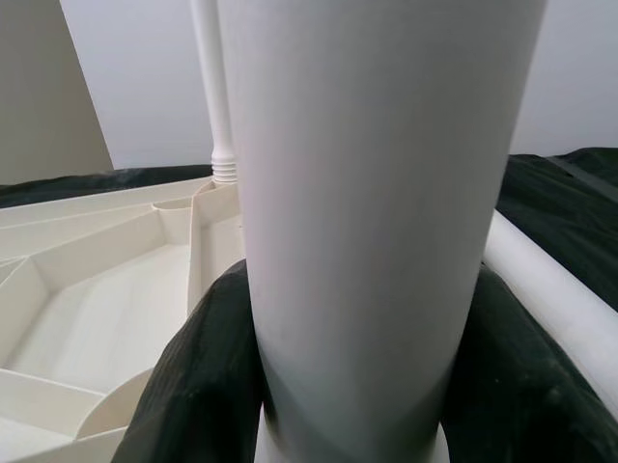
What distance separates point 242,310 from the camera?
6.6cm

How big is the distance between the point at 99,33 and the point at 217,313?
559 millimetres

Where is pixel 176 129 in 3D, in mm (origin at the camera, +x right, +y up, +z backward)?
(-180, 131, -525)

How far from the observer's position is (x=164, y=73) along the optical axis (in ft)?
1.627

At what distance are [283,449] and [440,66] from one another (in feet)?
0.222

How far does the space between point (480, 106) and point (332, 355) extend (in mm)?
40

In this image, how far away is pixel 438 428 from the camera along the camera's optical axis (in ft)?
0.236

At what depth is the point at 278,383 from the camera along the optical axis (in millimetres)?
64

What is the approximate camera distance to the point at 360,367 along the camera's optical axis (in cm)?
5.7

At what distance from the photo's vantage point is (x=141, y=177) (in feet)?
1.744

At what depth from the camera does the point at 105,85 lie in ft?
1.703

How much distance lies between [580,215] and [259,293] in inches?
17.25

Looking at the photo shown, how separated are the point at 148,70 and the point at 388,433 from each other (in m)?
0.542

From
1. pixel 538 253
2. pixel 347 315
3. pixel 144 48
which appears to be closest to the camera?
pixel 347 315

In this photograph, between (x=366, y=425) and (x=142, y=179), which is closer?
(x=366, y=425)

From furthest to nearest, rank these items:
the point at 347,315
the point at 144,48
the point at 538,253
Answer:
the point at 144,48 > the point at 538,253 > the point at 347,315

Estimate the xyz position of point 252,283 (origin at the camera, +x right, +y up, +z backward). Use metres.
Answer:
(-0.009, -0.009, -0.062)

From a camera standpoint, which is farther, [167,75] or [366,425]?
[167,75]

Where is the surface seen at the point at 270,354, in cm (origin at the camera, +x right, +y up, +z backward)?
(-0.6, -2.1, -6.3)

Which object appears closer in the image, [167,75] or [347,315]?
[347,315]

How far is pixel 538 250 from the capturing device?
0.888 ft

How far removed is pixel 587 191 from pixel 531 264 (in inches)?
10.23

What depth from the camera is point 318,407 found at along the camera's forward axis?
61 millimetres
